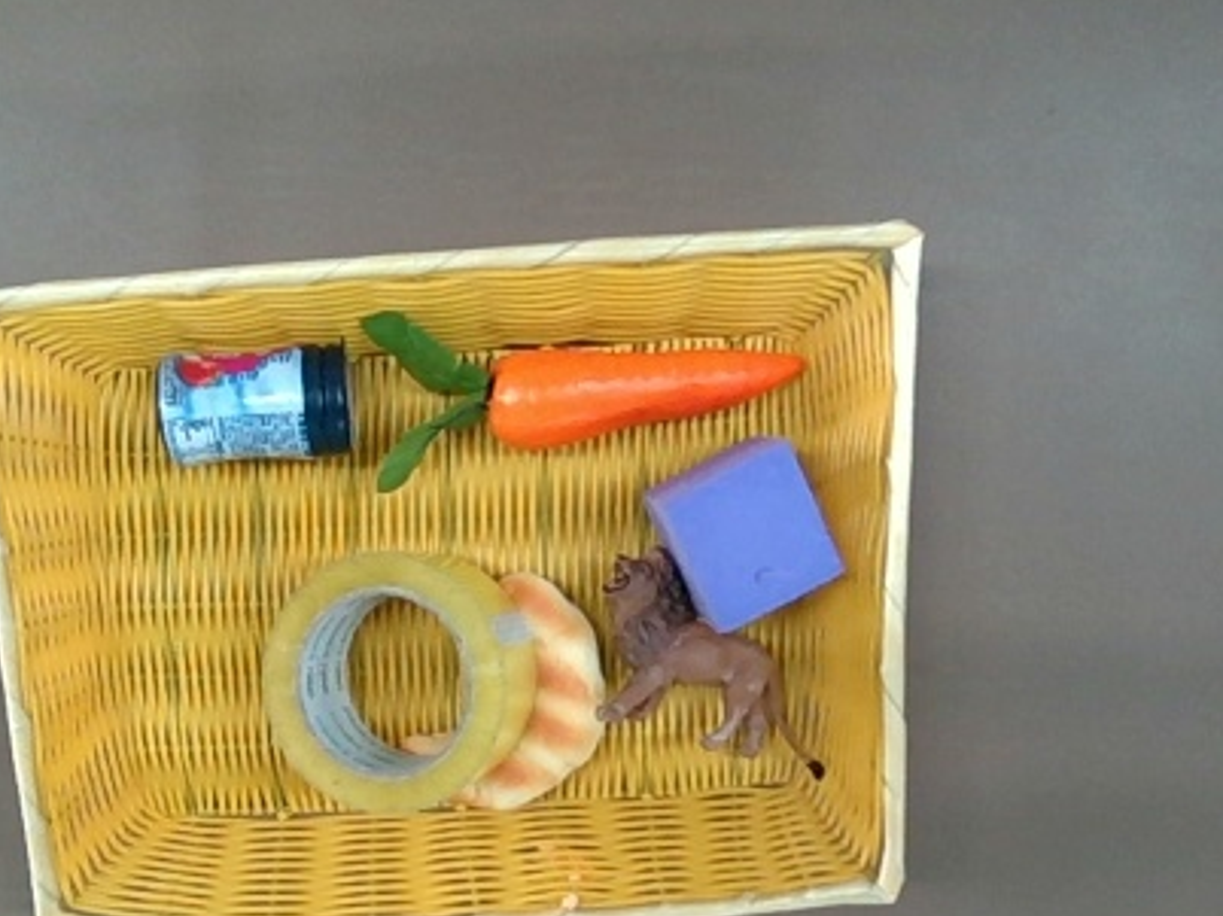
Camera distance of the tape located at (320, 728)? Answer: 51.6 centimeters
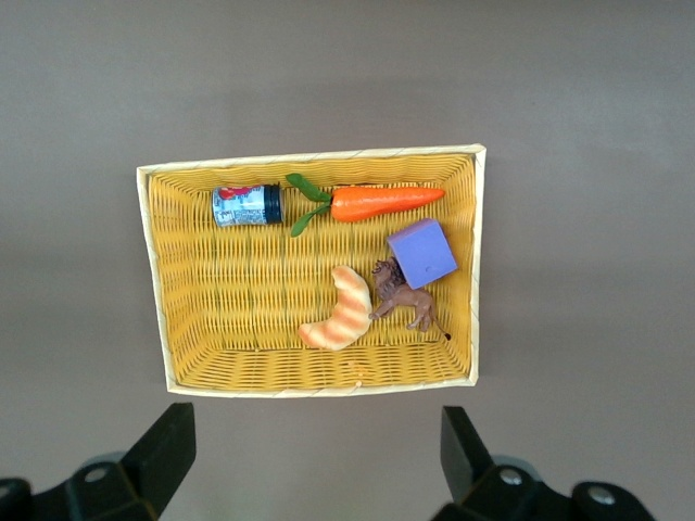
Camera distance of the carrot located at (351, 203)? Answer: 50.0 centimeters
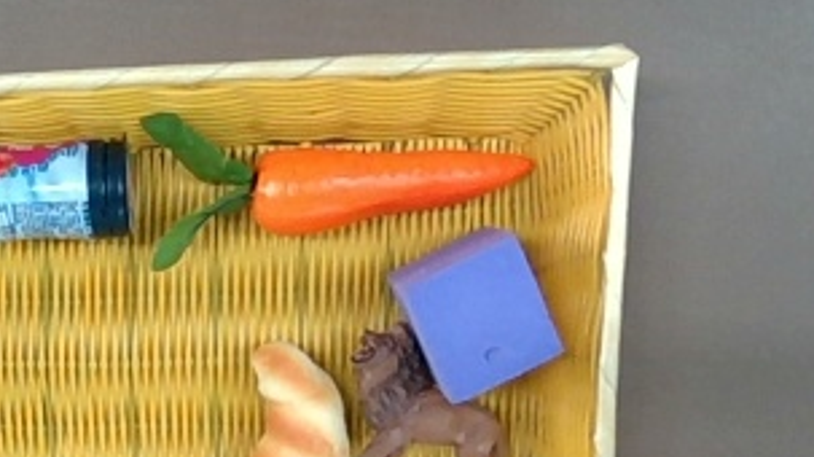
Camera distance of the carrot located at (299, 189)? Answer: 50.0 centimeters
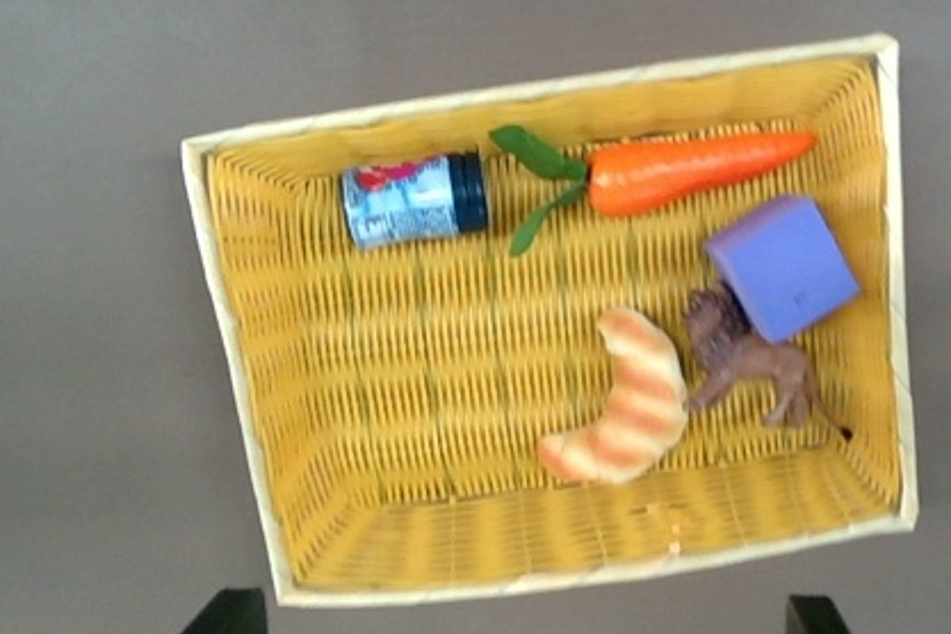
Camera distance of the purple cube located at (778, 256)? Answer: 49.6 centimeters
